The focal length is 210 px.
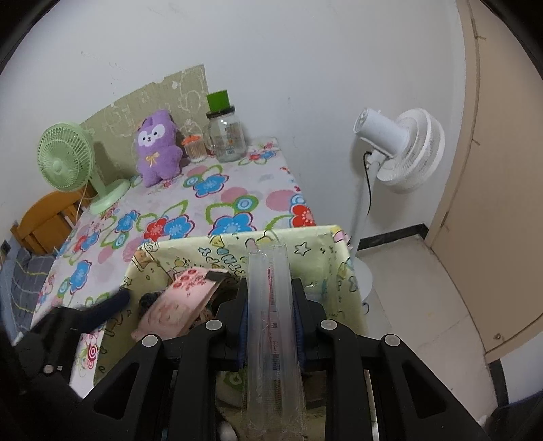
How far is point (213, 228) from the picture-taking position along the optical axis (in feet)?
1.097

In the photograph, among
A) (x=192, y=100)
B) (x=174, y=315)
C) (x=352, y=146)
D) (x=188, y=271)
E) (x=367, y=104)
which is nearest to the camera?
(x=174, y=315)

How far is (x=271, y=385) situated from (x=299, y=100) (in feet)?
2.194

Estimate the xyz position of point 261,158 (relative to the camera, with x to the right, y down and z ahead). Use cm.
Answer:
(-2.0, -18.2, 49.5)

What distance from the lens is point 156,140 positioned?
0.465 m

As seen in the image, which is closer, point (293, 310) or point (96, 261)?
point (293, 310)

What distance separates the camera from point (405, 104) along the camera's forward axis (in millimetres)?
544

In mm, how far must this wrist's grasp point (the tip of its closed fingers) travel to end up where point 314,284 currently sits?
87

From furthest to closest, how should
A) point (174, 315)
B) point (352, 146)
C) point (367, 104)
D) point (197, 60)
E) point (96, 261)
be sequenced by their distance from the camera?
point (352, 146) > point (367, 104) > point (197, 60) > point (96, 261) > point (174, 315)

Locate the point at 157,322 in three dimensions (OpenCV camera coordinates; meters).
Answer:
(-0.079, 0.064, 0.123)

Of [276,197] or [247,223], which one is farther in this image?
[276,197]

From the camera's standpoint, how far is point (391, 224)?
1.021m

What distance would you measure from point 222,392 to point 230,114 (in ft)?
1.686

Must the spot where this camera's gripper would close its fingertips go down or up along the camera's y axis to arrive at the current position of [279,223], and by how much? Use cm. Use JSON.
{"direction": "up", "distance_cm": 5.1}

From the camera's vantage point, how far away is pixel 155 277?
0.625 feet

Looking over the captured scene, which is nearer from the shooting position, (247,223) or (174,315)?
(174,315)

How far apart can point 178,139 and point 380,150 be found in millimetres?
602

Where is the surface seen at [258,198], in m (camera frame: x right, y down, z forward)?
(-0.021, -0.062, 0.375)

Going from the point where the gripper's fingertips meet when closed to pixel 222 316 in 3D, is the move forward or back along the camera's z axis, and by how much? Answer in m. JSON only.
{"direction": "back", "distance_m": 0.043}

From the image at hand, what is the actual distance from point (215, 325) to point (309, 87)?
2.165 ft

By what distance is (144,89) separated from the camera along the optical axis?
0.429m

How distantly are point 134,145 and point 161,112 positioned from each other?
16.0 centimetres

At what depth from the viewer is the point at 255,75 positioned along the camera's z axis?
47.4 centimetres

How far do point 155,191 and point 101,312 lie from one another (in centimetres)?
44.8

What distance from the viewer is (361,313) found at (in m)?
0.111

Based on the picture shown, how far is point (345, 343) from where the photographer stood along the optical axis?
0.215 ft

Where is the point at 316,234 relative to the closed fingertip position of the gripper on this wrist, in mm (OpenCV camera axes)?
(36, -35, 37)
